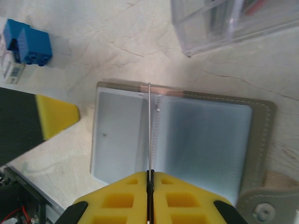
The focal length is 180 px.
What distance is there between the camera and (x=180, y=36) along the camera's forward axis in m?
0.140

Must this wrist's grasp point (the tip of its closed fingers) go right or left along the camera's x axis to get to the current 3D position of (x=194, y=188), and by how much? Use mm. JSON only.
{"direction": "right", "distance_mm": 16}

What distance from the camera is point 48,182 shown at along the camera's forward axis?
0.294m

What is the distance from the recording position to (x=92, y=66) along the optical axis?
21.0 cm

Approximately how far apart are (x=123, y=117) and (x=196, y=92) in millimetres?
76

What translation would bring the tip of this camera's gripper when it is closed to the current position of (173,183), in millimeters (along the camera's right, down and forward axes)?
(9, -6, -17)

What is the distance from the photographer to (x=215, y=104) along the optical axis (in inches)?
4.80

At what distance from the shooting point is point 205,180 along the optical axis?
5.01 inches

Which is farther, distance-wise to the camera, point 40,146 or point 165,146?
point 40,146

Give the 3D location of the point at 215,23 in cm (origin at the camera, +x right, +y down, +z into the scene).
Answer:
(4.6, -6.0, 12.3)

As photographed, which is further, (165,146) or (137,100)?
(137,100)

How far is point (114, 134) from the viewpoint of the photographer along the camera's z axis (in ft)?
0.614

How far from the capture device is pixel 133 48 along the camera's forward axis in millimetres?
170

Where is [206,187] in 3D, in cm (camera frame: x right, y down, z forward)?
(4.1, 5.2, 12.7)

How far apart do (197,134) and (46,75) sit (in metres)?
0.255

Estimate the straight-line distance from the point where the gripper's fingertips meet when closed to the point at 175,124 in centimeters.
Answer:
5.6

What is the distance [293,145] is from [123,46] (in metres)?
0.154

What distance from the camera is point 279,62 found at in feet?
0.335

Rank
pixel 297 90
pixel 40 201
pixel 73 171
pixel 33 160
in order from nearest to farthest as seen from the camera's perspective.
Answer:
pixel 297 90 → pixel 73 171 → pixel 40 201 → pixel 33 160

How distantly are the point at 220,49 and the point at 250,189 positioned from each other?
91 millimetres

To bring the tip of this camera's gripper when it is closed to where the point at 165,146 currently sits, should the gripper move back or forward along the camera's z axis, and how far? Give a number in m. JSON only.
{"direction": "forward", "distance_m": 0.052}

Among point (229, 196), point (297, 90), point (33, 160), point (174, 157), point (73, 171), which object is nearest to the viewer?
point (297, 90)

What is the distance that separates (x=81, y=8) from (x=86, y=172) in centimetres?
20.0

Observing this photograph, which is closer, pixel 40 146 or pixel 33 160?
pixel 40 146

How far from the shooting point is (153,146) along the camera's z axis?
152mm

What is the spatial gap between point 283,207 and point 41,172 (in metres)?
0.335

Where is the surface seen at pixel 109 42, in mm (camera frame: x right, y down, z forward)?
(-39, -73, 190)
